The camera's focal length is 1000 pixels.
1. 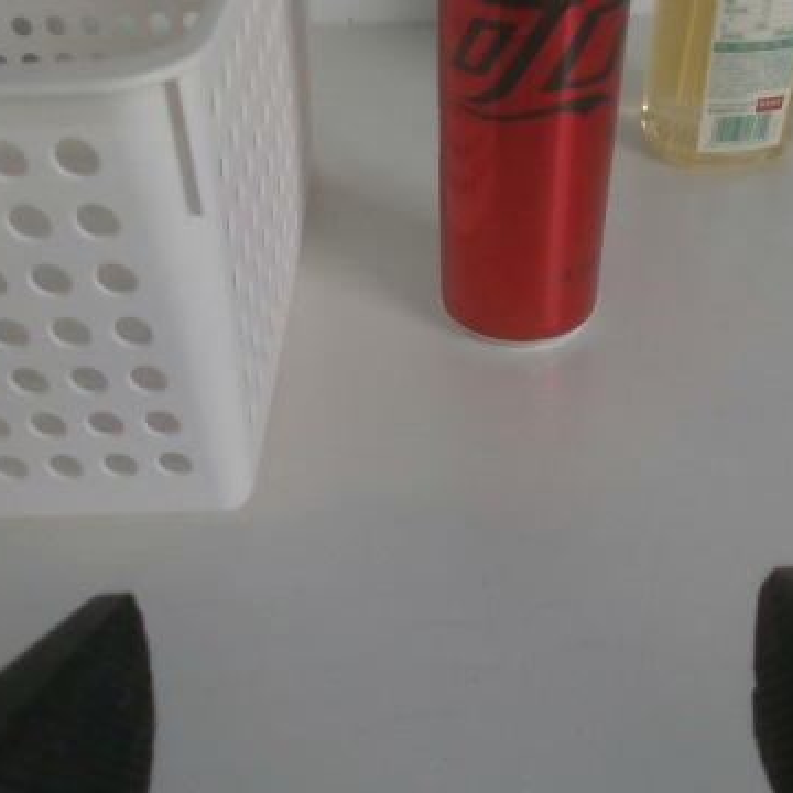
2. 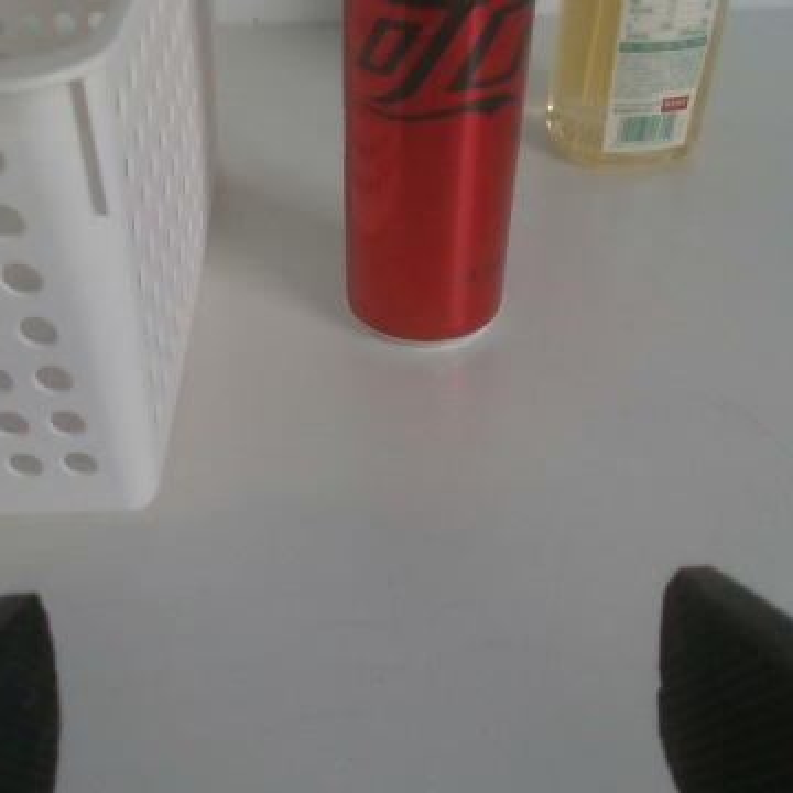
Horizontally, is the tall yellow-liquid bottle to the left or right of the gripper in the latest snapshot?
right
